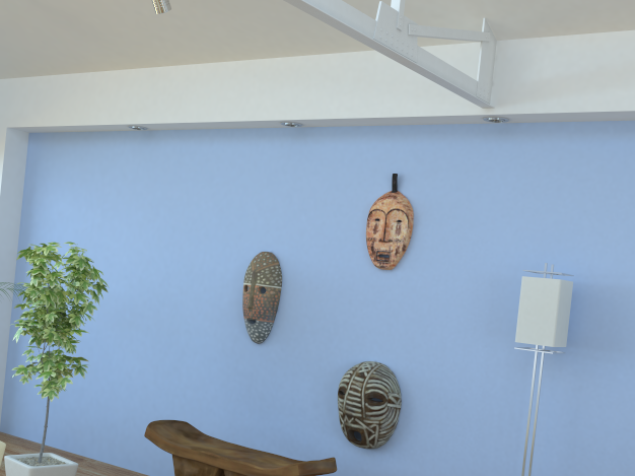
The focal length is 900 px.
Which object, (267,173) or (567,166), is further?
(267,173)

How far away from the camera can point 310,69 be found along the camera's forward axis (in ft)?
16.2

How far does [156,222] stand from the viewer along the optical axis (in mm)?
5731

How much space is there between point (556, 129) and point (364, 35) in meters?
1.46

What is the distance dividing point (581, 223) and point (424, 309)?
34.8 inches

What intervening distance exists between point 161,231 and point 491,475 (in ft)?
8.39

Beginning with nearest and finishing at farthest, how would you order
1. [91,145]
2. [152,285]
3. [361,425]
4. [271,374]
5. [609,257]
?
[609,257], [361,425], [271,374], [152,285], [91,145]

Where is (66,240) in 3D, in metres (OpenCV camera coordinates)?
(-1.75, 0.01, 6.18)

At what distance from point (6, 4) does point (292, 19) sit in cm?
191

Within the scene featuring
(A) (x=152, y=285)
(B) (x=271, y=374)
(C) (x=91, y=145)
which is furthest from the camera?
(C) (x=91, y=145)

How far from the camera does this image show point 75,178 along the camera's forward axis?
618 cm

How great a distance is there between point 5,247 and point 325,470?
335 centimetres

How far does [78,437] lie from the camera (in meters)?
5.94

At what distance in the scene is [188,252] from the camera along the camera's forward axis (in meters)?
5.57

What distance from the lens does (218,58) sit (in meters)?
5.27

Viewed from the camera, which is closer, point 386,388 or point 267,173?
point 386,388

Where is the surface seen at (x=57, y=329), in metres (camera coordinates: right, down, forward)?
(-1.36, 0.48, 4.61)

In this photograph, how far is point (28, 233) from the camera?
6.40 metres

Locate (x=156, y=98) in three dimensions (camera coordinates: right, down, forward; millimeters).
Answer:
(-994, -857, 5558)

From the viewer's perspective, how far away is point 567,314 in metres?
4.16

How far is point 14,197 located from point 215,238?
186 centimetres

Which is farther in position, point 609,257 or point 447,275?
point 447,275

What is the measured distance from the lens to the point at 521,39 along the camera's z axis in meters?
4.32
